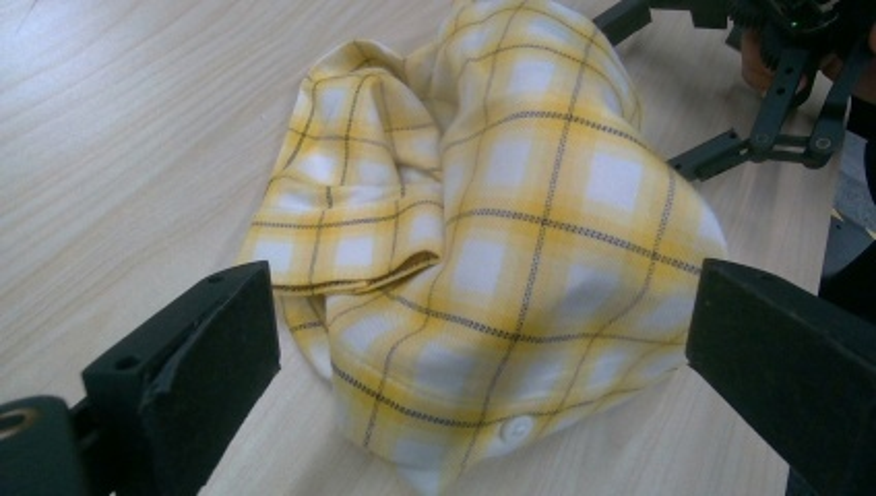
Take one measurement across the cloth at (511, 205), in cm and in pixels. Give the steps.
Real span: about 13.3 cm
Opposite edges: (294, 338), (638, 128)
Apparent span = sqrt((638 - 294)^2 + (338 - 128)^2) = 403 px
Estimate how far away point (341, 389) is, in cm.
12.8
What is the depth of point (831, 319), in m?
0.068
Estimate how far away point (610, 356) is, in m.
0.137
